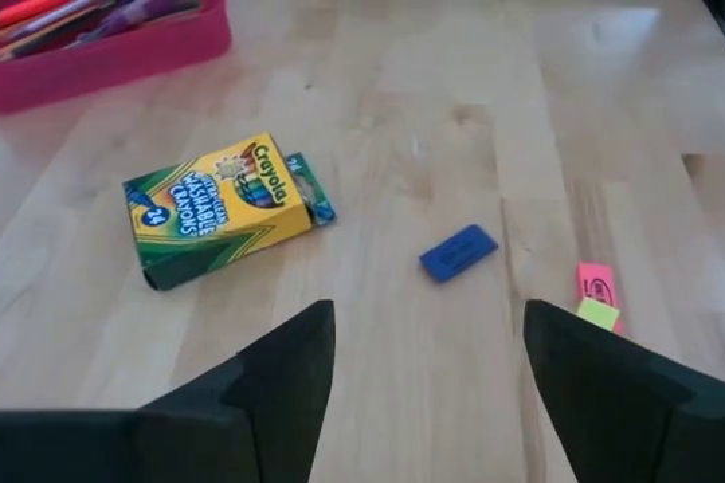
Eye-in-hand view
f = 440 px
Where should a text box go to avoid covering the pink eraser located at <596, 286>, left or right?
left
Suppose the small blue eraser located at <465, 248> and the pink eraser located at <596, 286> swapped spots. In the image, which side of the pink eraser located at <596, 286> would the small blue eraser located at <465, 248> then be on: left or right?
right
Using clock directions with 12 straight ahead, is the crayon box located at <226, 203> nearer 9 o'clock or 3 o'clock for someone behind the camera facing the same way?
9 o'clock
